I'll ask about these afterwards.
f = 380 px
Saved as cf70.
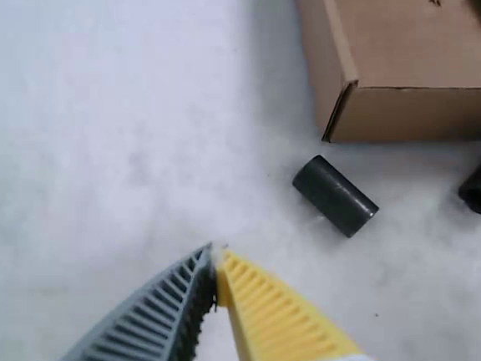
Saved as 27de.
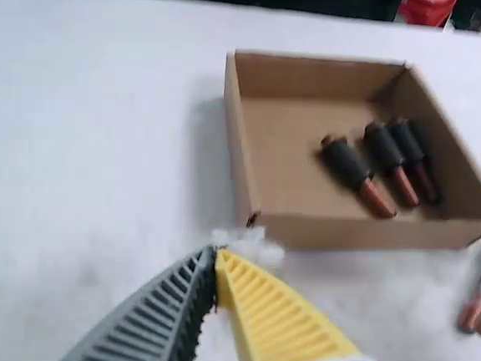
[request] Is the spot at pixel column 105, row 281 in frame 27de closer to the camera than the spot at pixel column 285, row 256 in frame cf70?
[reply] no
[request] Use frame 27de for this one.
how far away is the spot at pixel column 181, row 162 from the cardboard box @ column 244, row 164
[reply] 2.8 in
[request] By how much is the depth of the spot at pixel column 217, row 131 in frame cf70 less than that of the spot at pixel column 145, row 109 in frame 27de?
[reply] 4.7 in
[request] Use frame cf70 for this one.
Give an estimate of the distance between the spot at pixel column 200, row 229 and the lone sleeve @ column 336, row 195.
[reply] 2.5 in
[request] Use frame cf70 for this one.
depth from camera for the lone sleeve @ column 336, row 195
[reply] 6.4 in
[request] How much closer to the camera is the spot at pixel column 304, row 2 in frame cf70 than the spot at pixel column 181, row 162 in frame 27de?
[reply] 3.0 in
